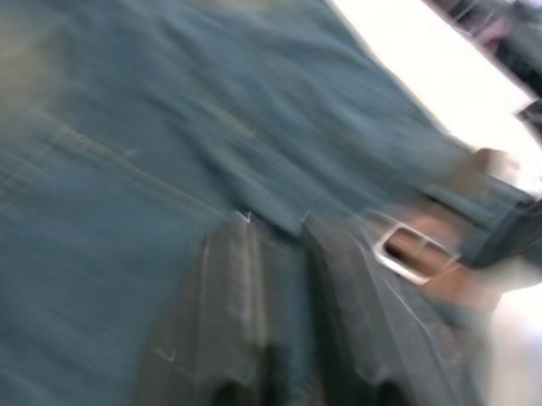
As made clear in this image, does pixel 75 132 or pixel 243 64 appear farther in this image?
pixel 243 64

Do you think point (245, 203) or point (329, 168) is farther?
point (329, 168)

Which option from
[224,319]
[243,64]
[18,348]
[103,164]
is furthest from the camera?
[243,64]

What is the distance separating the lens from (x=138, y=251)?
21.2cm

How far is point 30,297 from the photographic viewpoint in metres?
0.18

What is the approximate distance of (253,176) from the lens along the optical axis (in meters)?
0.28

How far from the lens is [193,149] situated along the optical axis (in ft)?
0.86

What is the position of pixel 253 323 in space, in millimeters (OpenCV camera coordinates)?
(-3, 16, 62)

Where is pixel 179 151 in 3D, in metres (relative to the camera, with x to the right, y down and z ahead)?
(-0.052, -0.029, 0.257)

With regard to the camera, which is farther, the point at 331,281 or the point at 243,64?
the point at 243,64

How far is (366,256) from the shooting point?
0.08 metres

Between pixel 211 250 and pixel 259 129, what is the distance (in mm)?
235

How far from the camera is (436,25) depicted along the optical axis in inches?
25.04

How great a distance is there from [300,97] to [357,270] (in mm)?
299

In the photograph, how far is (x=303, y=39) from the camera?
402mm

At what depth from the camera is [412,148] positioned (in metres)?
0.39

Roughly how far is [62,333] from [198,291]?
0.14 m

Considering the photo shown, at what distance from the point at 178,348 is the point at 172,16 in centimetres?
30.5

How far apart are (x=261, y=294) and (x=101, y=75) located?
230 mm

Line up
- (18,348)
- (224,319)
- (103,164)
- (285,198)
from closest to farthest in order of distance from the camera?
(224,319) < (18,348) < (103,164) < (285,198)

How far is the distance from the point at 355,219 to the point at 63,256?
170mm

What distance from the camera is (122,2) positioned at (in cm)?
29.8

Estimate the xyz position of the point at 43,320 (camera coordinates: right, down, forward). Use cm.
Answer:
(-8.9, 4.6, 17.6)
